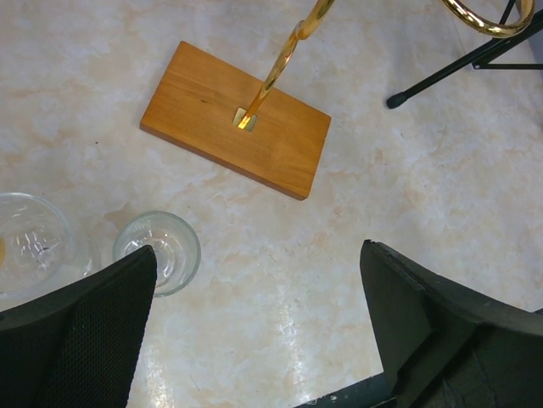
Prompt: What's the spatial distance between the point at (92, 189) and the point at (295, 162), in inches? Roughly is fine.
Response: about 9 inches

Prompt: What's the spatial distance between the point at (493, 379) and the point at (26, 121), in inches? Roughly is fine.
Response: about 17 inches

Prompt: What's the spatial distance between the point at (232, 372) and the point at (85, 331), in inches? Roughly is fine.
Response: about 14 inches

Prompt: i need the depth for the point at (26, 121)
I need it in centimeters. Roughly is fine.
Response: about 37 centimeters

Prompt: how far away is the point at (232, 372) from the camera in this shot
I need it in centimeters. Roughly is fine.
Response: about 39 centimeters

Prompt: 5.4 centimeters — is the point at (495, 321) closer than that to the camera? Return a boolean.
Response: false

